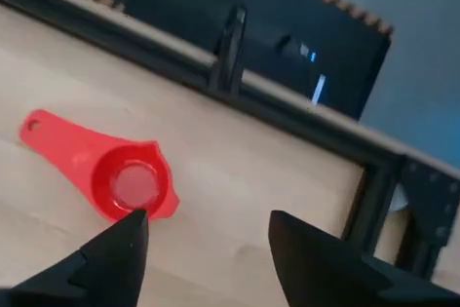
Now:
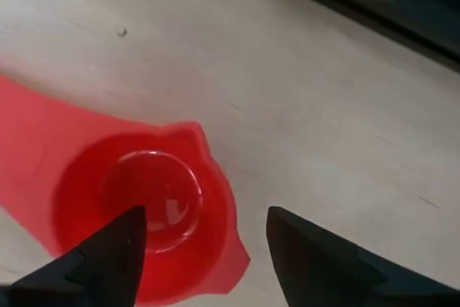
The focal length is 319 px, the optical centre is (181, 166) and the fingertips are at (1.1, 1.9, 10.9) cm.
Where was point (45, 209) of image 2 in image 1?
[88, 179]
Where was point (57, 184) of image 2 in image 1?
[95, 169]
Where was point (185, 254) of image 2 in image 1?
[149, 203]
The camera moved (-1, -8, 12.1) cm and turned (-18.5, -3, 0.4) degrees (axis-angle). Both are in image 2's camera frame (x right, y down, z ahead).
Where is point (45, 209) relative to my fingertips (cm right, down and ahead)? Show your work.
Match in image 1: (88, 179)
Lens distortion: small
Corrected for the turn = (88, 179) rotated by (18.5, 3, -0.4) degrees = (102, 75)
Disparity in y = 75 − 209 = -134 px
Pixels from centre = 75 − 166 = -91 px
Depth = (focal length × move down − pixels from centre × move ahead) / disparity = (319 × (-8) − (-91) × 12.1) / (-134) = (-2552 − (-1101.1)) / (-134) = -1450.9 / (-134) = 10.8 cm
Right of the camera = (x − centre x) × depth / focal length = (45 − 181) × 10.8 / 319 = -4.6 cm
Down from the camera = (y − centre y) × depth / focal length = (209 − 166) × 10.8 / 319 = 1.5 cm
From the fingertips = (right, down, depth) − fingertips = (-4.6, 1.5, 10.8) − (1.1, 1.9, 10.9) = (-5.7, -0.4, -0.1) cm
Between the fingers? no
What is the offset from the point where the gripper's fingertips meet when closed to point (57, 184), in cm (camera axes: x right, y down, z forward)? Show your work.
Match in image 1: (95, 169)
Lens distortion: small
Corrected for the turn = (95, 169) rotated by (18.5, 3, -0.4) degrees = (109, 64)
Disparity in y = 64 − 184 = -120 px
Pixels from centre = 64 − 166 = -102 px
Depth = (focal length × move down − pixels from centre × move ahead) / disparity = (319 × (-8) − (-102) × 12.1) / (-120) = (-2552 − (-1234.2)) / (-120) = -1317.8 / (-120) = 11.0 cm
Right of the camera = (x − centre x) × depth / focal length = (57 − 181) × 11.0 / 319 = -4.3 cm
Down from the camera = (y − centre y) × depth / focal length = (184 − 166) × 11.0 / 319 = 0.6 cm
From the fingertips = (right, down, depth) − fingertips = (-4.3, 0.6, 11.0) − (1.1, 1.9, 10.9) = (-5.4, -1.3, 0.1) cm
Between the fingers? no
